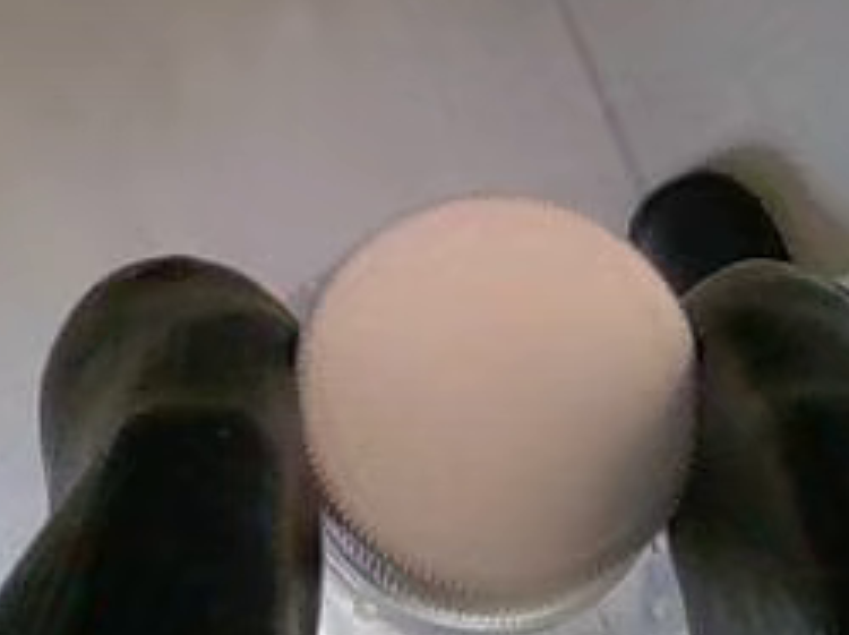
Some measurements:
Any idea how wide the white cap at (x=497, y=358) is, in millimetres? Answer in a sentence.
The width across the white cap at (x=497, y=358) works out to 25 millimetres.
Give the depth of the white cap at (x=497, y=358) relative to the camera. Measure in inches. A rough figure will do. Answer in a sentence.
From the viewpoint of this photo, the white cap at (x=497, y=358) is 3 inches away.
